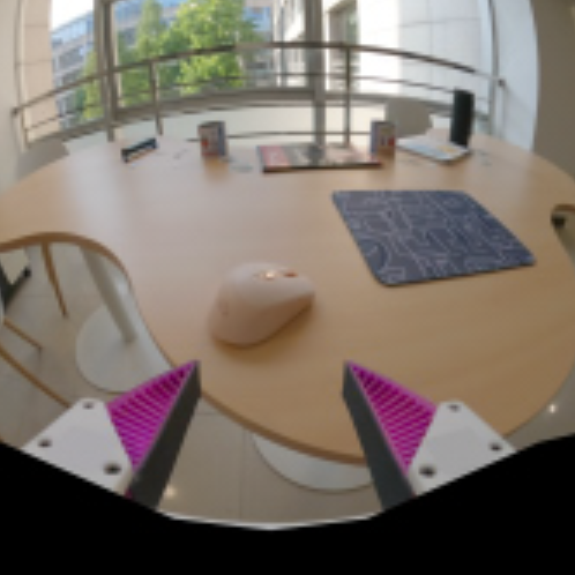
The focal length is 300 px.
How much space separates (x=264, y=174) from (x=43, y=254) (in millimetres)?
1293

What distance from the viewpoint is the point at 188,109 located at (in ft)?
5.743

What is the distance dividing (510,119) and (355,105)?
137.9cm

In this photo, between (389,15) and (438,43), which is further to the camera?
(438,43)

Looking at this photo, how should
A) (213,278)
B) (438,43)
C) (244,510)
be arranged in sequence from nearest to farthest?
(213,278) → (244,510) → (438,43)

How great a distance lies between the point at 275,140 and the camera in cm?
196.0

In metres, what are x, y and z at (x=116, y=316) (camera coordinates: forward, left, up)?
(1.134, 0.719, -0.141)

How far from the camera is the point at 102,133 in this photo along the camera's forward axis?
5.833ft

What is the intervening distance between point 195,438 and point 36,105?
8.889 feet

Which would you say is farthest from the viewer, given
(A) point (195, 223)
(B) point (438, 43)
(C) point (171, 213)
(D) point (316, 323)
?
(B) point (438, 43)

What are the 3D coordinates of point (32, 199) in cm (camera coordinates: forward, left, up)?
(60.1, 72.4, 22.9)

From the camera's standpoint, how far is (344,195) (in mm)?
501

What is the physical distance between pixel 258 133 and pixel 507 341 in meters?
2.051

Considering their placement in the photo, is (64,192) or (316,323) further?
(64,192)

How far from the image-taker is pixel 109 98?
1.589 m

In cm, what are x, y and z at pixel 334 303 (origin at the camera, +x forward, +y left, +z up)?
(31.4, -4.9, -1.7)

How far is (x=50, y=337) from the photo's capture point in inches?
46.70

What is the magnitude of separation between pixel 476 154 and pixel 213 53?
169.9 centimetres

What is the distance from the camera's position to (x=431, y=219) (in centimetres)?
44.0

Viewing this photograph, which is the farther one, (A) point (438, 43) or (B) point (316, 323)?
(A) point (438, 43)

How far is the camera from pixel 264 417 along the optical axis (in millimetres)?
220

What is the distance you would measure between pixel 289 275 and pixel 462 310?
197 millimetres

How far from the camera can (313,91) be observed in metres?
1.768
